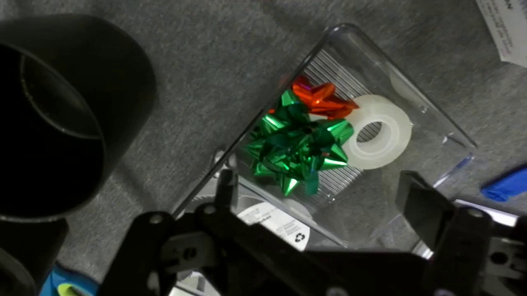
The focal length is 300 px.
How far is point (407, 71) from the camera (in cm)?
21.8
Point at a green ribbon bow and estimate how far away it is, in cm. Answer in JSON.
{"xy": [295, 149], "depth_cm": 21.1}
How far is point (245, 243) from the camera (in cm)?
8.9
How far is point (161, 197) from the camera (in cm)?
25.9
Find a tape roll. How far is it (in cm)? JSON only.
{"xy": [370, 154], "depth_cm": 23.6}
